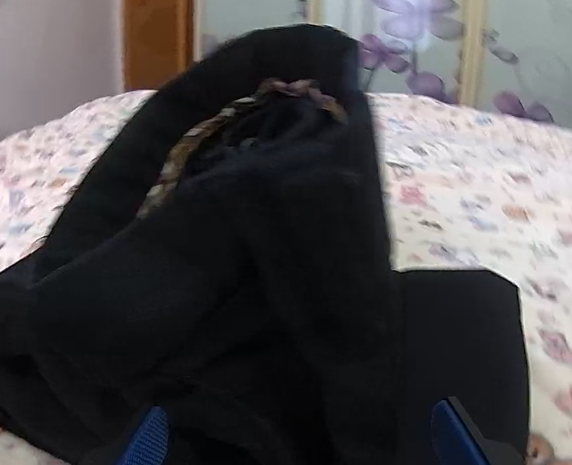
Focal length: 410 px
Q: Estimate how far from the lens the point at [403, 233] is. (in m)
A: 0.373 metres from the camera.
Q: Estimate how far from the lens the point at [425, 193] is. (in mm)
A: Approximately 463 millimetres.
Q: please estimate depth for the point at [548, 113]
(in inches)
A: Roughly 72.1 inches.
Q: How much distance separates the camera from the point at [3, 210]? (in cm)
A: The camera is 47.6 centimetres from the point at [3, 210].
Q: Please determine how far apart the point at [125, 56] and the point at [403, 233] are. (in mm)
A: 3572 millimetres or so.
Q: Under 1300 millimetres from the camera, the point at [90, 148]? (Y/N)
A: Y
